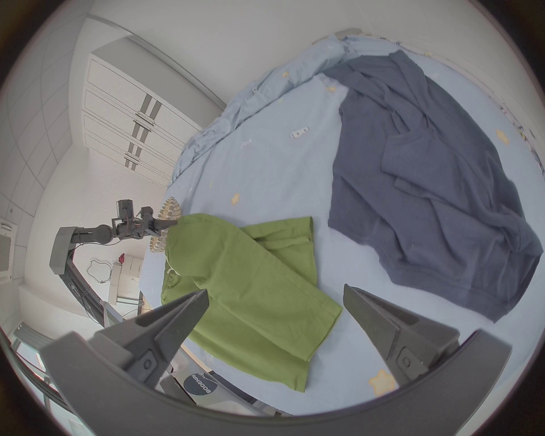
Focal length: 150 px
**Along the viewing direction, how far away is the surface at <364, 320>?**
6.2 cm

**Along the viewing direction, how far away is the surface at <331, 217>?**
19.9 cm

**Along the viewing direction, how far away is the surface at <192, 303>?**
6.7 cm

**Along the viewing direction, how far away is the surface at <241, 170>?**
42.8 cm

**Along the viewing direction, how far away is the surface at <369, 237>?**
15.4 cm

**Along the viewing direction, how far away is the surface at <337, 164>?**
22.2 cm

